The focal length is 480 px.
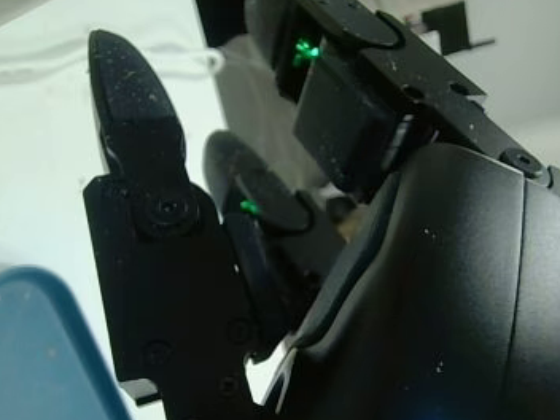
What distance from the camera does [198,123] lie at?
473 millimetres

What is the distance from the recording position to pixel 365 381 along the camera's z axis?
0.186ft

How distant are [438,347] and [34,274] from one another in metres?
0.260

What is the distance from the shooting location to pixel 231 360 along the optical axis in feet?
0.238

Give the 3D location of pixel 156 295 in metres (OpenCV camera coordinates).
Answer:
(-0.020, 0.014, 0.076)

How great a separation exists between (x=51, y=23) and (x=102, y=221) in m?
0.296

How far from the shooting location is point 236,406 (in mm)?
69

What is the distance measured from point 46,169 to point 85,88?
0.074m

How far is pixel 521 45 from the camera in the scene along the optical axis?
3.238m

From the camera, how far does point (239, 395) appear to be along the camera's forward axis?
0.070m

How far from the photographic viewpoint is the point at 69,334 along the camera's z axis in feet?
0.917

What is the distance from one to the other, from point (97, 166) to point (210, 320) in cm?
29.1

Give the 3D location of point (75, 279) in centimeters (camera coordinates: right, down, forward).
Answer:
(-13.0, 4.4, 29.9)

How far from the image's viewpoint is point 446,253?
0.209ft

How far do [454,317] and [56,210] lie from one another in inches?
11.23

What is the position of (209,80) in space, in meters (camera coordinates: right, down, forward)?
(-0.073, -0.132, 0.505)

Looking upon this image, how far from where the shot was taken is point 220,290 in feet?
0.257
